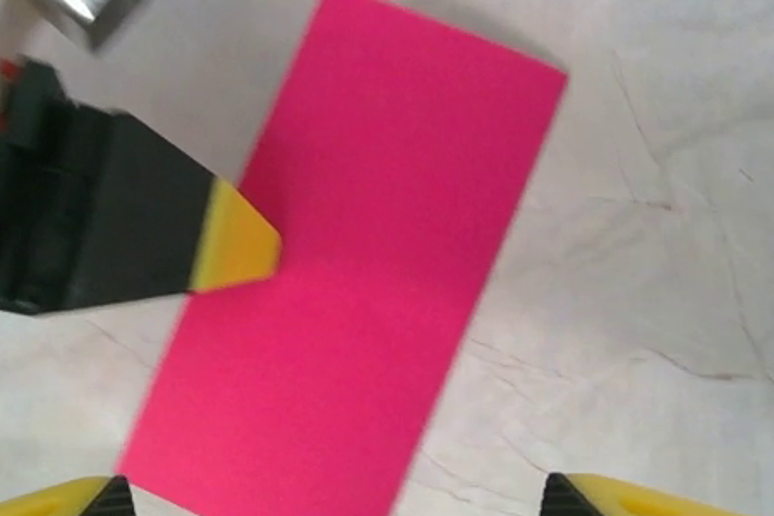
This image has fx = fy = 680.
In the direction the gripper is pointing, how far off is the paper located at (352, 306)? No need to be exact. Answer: Approximately 14 cm.
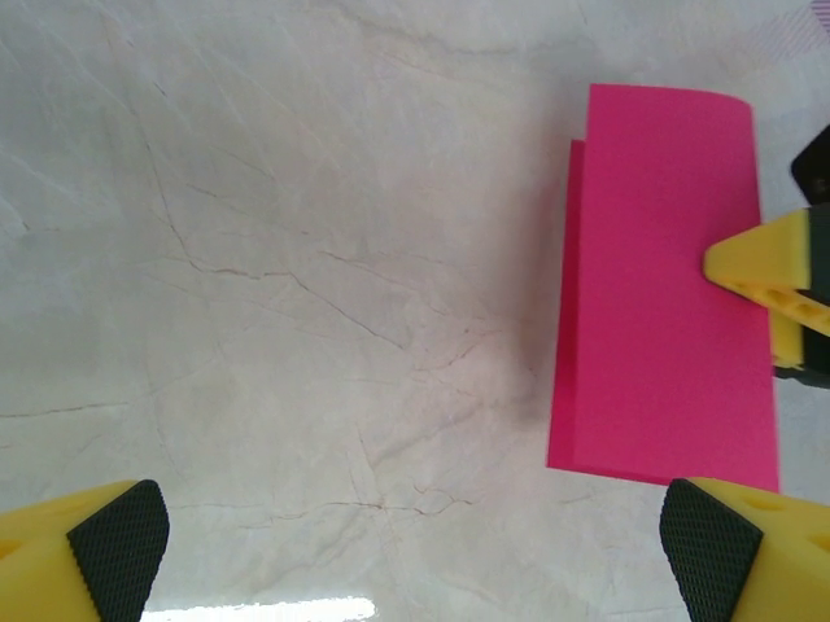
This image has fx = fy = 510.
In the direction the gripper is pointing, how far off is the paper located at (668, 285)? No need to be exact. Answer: Approximately 14 cm.
